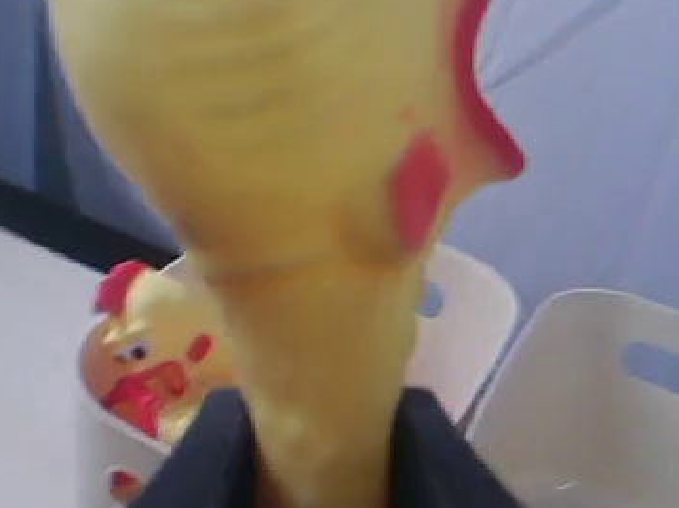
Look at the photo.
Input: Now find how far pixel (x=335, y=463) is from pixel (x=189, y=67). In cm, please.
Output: The distance is about 4.5 cm.
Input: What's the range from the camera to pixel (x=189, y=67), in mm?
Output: Looks like 84 mm.
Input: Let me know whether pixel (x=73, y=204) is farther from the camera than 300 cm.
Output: no
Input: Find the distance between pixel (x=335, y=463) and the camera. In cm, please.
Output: It's roughly 10.2 cm from the lens.
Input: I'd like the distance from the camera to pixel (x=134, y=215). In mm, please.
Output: Around 1132 mm.
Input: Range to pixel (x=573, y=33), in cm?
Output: Around 66.2 cm.
